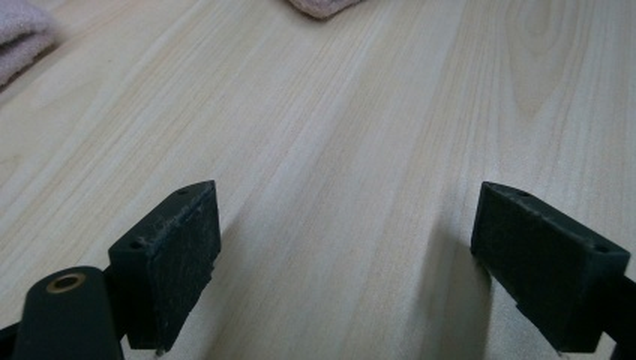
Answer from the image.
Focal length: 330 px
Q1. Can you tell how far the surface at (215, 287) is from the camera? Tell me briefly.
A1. The camera is 10.0 centimetres from the surface at (215, 287).

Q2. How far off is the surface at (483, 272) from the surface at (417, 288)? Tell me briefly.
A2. About 2.2 centimetres.

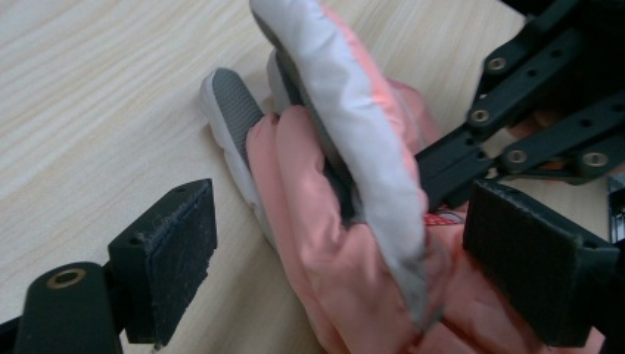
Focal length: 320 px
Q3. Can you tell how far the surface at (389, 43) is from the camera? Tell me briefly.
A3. The camera is 24.2 centimetres from the surface at (389, 43).

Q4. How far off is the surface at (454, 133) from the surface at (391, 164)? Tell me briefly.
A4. About 4.7 centimetres.

